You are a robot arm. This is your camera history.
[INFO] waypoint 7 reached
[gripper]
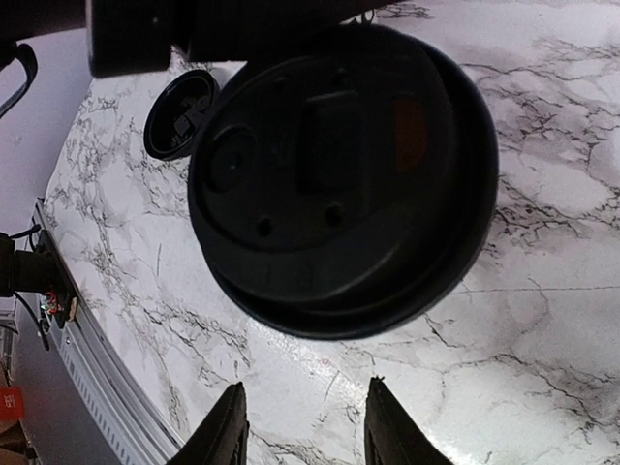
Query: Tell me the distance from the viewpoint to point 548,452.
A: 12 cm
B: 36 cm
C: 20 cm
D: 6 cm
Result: A
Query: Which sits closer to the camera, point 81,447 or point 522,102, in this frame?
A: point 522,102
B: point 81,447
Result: A
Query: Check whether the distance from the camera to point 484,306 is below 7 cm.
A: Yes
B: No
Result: B
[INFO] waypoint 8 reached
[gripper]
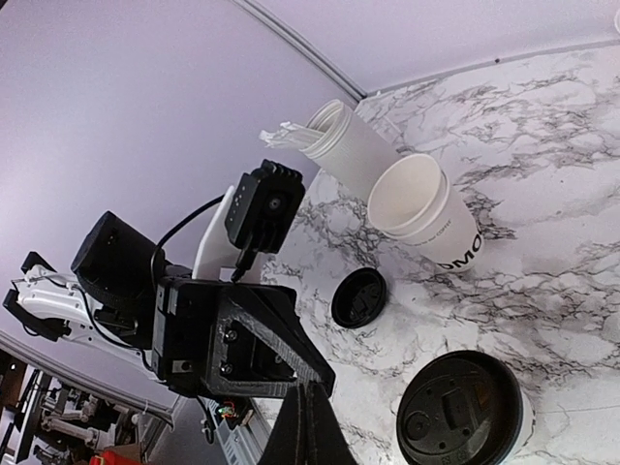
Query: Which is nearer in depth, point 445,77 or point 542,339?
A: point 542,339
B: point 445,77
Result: A
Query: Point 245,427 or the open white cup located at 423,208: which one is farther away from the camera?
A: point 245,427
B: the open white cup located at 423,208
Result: A
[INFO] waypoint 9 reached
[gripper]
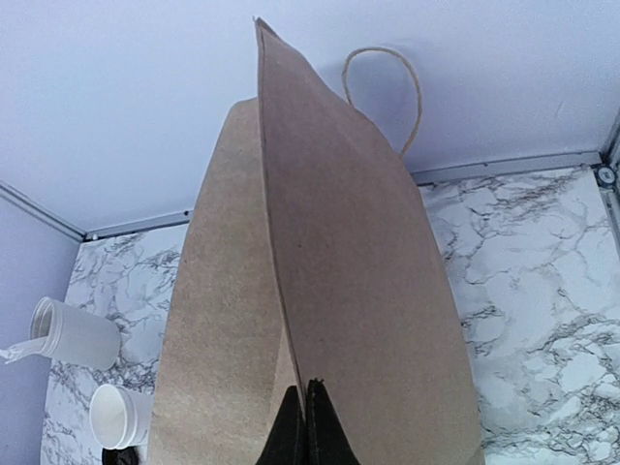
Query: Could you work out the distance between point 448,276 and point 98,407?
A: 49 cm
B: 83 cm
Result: A
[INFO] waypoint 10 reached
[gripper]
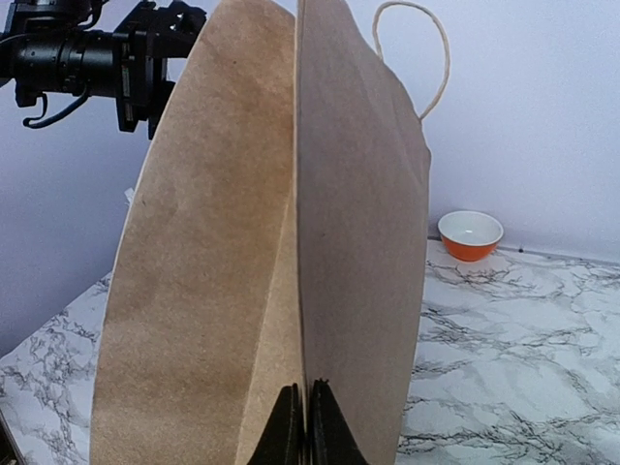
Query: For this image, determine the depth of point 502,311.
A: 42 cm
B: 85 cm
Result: A
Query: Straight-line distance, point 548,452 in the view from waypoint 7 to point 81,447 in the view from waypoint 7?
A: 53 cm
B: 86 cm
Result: A
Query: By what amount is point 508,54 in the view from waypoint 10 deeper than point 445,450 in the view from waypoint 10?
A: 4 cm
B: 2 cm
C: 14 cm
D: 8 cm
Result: C
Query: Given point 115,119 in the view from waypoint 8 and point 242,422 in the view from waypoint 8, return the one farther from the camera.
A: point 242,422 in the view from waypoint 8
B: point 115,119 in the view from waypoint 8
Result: B
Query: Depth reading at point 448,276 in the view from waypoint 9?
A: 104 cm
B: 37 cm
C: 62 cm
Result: B
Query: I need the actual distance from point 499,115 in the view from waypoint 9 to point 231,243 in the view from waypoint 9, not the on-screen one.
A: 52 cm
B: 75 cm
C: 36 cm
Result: C
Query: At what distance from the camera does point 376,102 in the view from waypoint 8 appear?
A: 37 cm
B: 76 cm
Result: B
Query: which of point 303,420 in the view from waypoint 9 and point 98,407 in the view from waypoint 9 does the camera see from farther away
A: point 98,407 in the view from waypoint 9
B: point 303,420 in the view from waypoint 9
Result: A
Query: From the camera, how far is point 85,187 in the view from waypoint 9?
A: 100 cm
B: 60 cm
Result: B
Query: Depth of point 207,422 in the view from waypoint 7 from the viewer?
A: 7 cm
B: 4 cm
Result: A
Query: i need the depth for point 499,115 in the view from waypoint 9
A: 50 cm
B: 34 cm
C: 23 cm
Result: B
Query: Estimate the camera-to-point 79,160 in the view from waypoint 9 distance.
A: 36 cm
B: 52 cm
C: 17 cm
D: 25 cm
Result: B
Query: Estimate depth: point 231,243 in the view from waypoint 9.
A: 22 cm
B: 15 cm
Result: B
